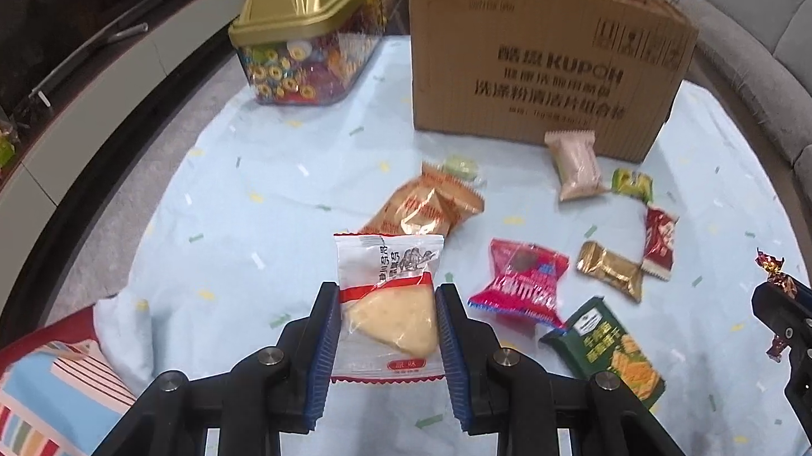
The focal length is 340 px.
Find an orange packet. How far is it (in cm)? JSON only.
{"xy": [428, 209], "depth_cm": 21.2}
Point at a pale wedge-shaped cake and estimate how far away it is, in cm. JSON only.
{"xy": [389, 312], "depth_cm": 11.1}
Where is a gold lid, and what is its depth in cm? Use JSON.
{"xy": [305, 22], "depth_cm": 27.7}
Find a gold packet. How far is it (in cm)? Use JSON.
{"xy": [610, 270], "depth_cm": 19.9}
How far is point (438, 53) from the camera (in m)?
0.243
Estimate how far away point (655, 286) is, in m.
0.192
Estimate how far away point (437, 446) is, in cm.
15.2
